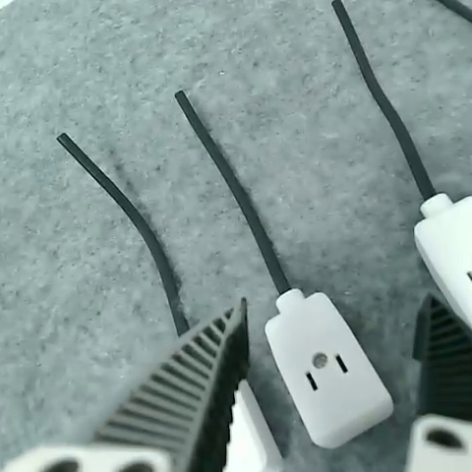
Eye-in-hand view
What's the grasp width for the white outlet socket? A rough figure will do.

Around 0.03 meters across.

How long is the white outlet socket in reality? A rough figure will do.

That's around 0.06 meters.

